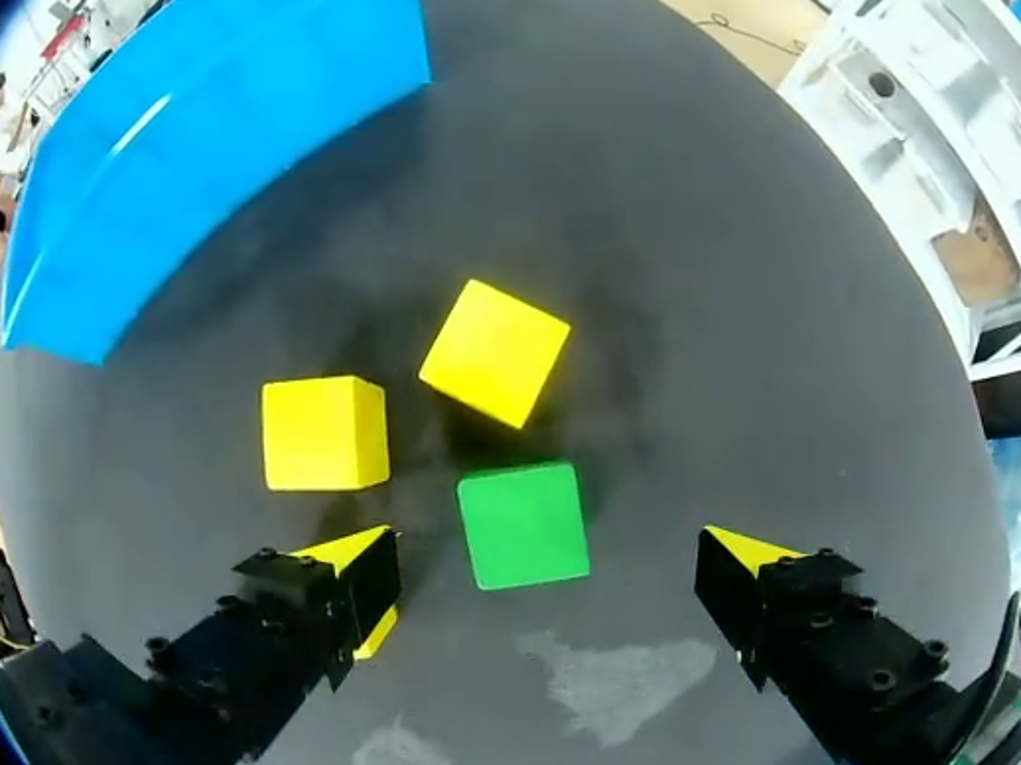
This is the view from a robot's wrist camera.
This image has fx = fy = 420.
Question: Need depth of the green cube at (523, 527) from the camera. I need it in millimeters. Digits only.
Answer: 97

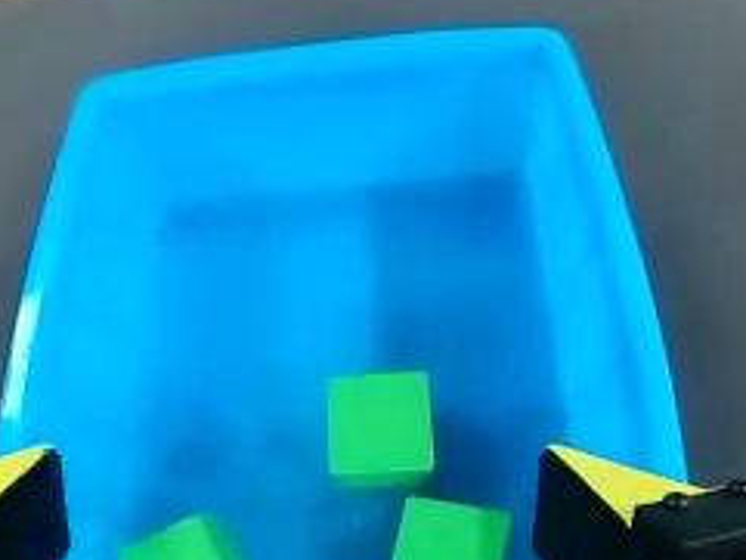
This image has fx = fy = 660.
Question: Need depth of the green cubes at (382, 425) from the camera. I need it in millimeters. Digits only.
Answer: 179

